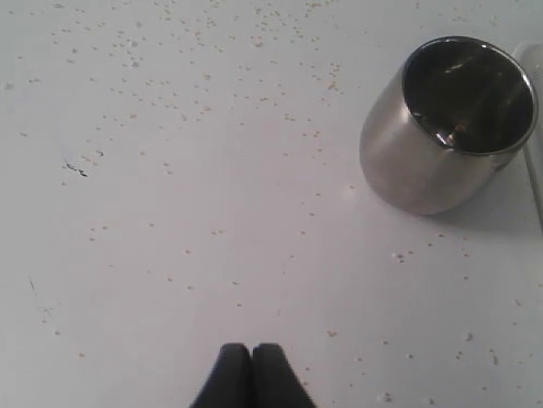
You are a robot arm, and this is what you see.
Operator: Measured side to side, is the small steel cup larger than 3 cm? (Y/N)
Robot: Y
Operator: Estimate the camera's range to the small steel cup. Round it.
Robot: I'd say 30 cm.
